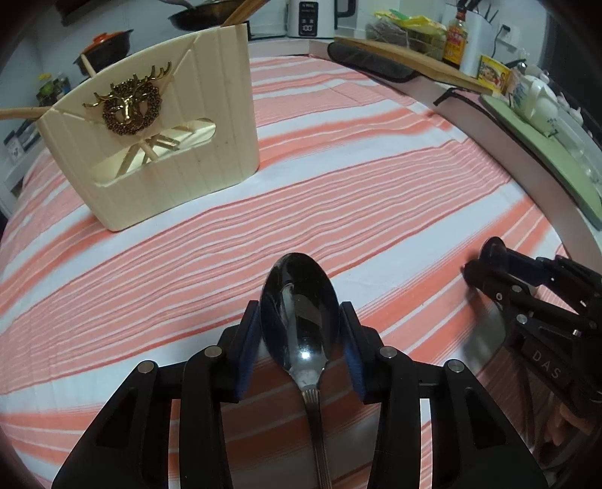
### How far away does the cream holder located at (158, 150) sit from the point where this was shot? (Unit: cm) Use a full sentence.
Relative to the camera, the cream holder located at (158, 150) sits at a depth of 12.4 centimetres.

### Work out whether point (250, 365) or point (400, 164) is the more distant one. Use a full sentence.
Of point (250, 365) and point (400, 164), the more remote from the camera is point (400, 164).

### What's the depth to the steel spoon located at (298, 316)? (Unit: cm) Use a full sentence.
From the lens, the steel spoon located at (298, 316) is about 9.8 centimetres away.

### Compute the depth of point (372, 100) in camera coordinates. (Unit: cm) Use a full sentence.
From the viewpoint of this photo, point (372, 100) is 27.3 centimetres away.

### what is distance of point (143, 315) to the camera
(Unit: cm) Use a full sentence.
Point (143, 315) appears at a camera distance of 11.9 centimetres.

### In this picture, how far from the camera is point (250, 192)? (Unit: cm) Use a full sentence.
The camera depth at point (250, 192) is 17.3 centimetres.

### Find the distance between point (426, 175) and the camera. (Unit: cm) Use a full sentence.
Point (426, 175) has a depth from the camera of 19.0 centimetres.

